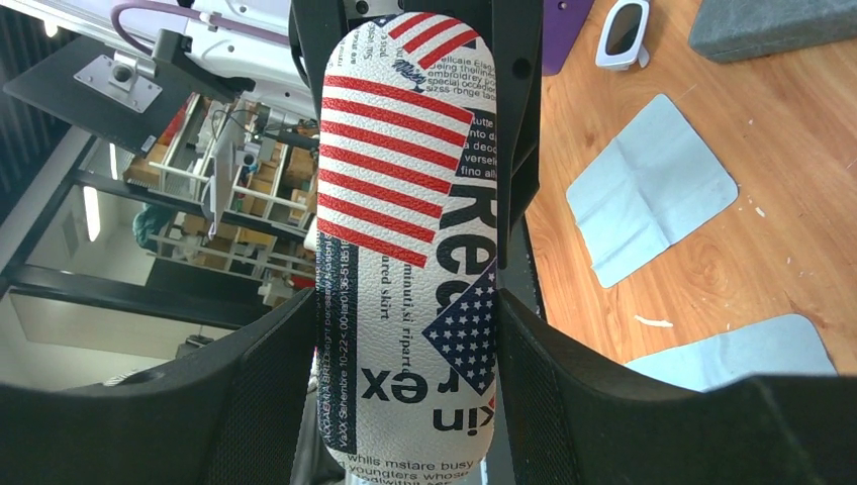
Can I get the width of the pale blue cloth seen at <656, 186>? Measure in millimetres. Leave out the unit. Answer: 130
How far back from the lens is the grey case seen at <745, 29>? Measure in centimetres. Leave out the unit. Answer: 29.5
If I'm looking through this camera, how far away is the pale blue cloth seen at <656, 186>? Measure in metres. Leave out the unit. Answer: 0.368
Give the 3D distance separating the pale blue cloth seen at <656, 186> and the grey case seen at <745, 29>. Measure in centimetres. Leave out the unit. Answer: 12.5
